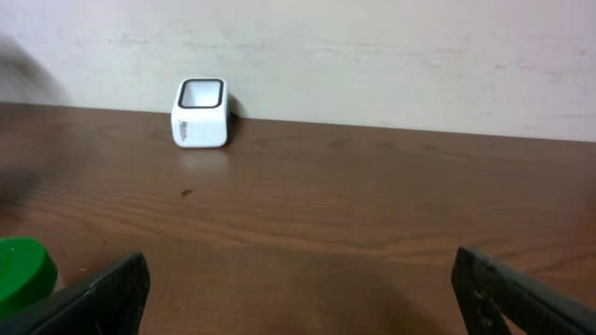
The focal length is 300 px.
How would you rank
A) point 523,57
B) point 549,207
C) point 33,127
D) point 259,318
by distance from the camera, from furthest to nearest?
point 33,127 > point 523,57 > point 549,207 > point 259,318

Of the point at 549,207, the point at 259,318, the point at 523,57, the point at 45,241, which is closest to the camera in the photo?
the point at 259,318

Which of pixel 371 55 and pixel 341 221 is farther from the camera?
pixel 371 55

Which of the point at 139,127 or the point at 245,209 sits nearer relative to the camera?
the point at 245,209

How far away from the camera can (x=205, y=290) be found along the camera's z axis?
27.4cm

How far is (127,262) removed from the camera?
0.281ft

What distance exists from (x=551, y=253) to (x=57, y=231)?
0.540 m

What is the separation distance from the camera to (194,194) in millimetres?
398

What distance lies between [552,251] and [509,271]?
340 millimetres

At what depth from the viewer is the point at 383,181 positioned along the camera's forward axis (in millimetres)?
431

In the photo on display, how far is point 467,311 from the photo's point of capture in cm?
8.8

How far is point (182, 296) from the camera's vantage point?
0.879ft

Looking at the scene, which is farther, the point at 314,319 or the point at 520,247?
the point at 520,247

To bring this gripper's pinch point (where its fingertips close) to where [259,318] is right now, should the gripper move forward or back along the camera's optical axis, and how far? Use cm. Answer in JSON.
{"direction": "forward", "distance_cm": 15.7}

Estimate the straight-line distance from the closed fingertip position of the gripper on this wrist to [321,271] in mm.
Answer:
212

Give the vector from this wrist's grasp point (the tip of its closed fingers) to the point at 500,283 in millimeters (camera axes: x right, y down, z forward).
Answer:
(51, -6, -21)

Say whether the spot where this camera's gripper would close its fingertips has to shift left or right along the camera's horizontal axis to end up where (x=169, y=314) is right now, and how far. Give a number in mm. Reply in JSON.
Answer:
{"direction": "left", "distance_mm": 106}

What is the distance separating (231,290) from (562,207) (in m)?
0.425

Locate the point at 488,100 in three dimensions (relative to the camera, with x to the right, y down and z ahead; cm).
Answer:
(35.1, -12.1, 54.5)

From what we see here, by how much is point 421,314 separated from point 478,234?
0.139m

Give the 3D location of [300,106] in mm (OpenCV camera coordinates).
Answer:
(10, -117, 595)

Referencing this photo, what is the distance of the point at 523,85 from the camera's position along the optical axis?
20.67 inches

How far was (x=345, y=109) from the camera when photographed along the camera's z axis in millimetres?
587

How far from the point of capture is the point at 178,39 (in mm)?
556

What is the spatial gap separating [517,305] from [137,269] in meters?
0.100

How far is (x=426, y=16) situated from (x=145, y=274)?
1.800 ft

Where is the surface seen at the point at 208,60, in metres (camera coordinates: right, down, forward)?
(-0.165, -0.201, 0.570)
